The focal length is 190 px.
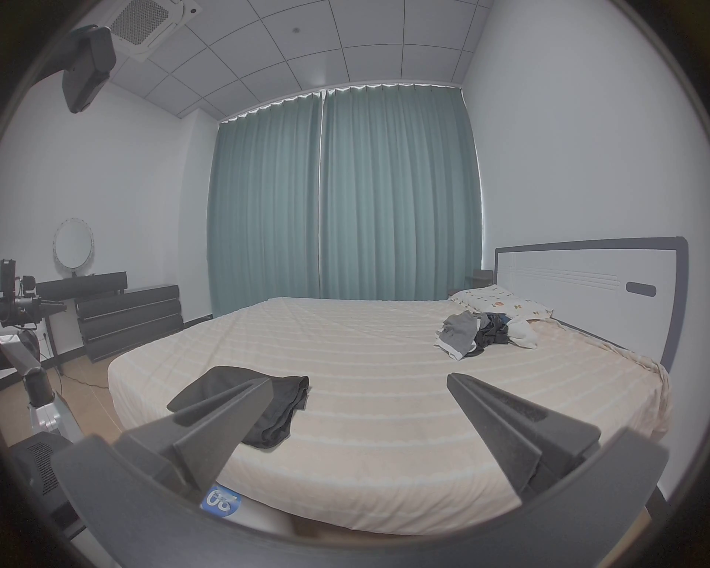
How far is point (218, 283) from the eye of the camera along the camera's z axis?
87.62 inches

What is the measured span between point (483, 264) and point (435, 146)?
1.333 meters

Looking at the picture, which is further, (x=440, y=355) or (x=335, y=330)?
(x=335, y=330)

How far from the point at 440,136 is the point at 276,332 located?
2.346 metres

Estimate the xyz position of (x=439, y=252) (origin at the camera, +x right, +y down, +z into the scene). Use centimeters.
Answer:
(85.7, -32.0, 182.4)

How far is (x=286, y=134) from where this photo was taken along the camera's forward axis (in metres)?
1.860

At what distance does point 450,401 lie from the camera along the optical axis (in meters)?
0.391

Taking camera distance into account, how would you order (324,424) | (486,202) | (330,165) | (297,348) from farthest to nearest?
1. (330,165)
2. (486,202)
3. (297,348)
4. (324,424)

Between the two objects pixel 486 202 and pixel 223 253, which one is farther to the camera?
pixel 223 253

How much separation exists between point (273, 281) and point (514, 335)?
218.3 centimetres

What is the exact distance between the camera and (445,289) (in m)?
1.871

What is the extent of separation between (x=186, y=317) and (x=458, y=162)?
3564 millimetres

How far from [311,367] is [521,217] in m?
1.633

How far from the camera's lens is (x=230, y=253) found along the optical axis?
2.144m

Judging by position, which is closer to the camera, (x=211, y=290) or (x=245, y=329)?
(x=245, y=329)

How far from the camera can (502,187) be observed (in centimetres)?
126.1

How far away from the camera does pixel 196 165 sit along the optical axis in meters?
1.782

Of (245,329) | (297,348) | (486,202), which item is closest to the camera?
(297,348)

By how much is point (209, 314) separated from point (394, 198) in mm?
2735

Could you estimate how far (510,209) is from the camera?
1.207m

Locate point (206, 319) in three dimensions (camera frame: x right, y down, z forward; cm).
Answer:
(-199.7, 47.1, 216.6)

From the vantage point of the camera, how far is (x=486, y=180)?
1502 mm

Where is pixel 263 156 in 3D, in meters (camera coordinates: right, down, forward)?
(-1.116, -1.563, 1.937)
